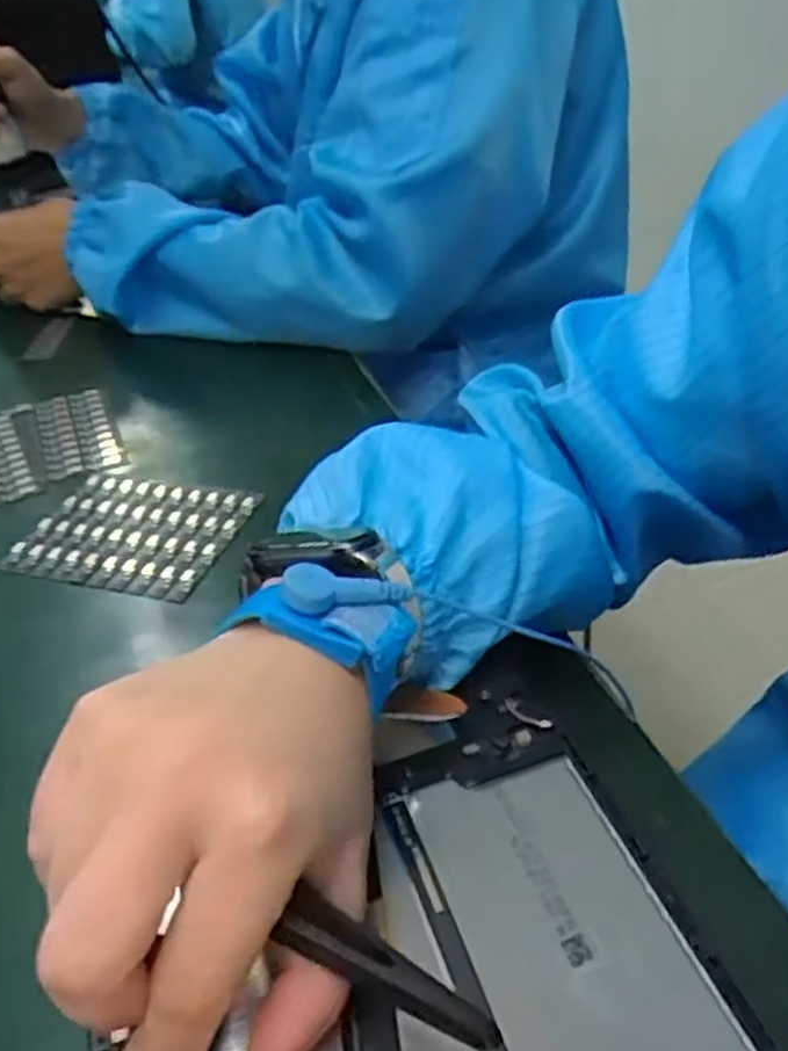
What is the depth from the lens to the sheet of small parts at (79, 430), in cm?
51.1
